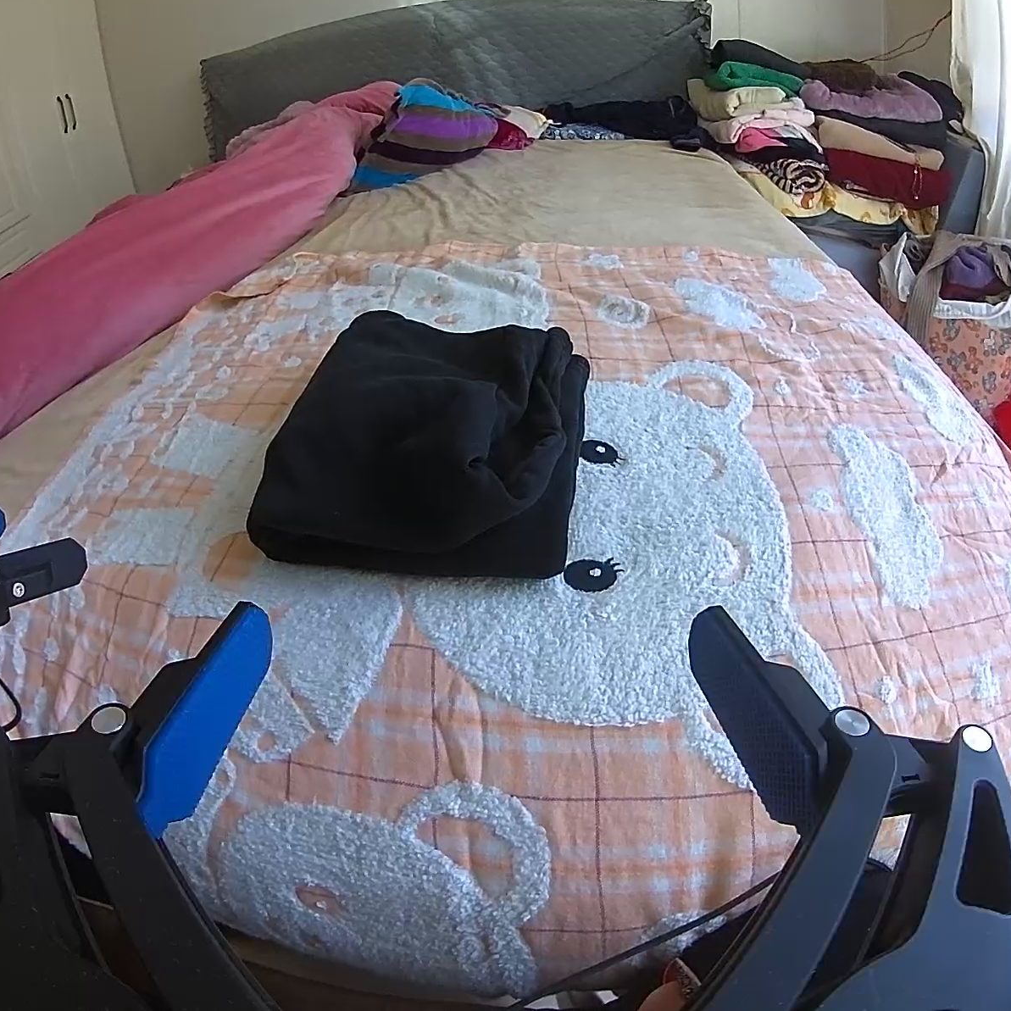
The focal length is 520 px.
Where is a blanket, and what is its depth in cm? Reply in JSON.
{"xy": [865, 552], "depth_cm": 27.8}
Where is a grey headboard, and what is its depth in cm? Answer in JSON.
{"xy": [450, 52], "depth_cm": 154.7}
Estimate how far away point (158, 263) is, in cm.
64.2
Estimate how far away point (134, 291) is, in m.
0.614
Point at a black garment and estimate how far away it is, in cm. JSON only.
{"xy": [424, 452], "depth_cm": 28.5}
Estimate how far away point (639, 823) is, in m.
0.198
